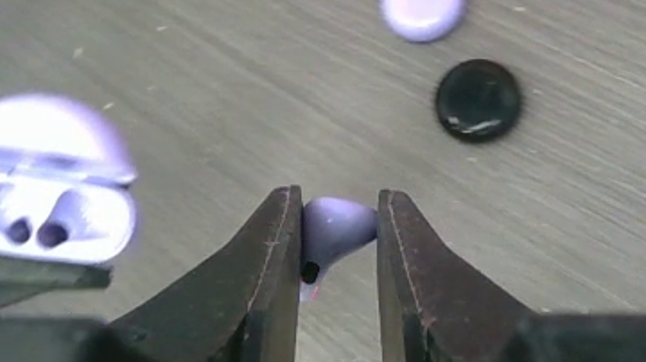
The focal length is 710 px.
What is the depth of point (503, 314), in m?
0.081
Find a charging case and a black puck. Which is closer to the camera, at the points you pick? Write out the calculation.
Charging case: at (42, 194), depth ≈ 18.1 cm
Black puck: at (476, 95), depth ≈ 38.5 cm
Depths: 18.1 < 38.5
Answer: charging case
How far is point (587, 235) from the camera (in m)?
0.362
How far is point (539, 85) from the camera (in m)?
0.397
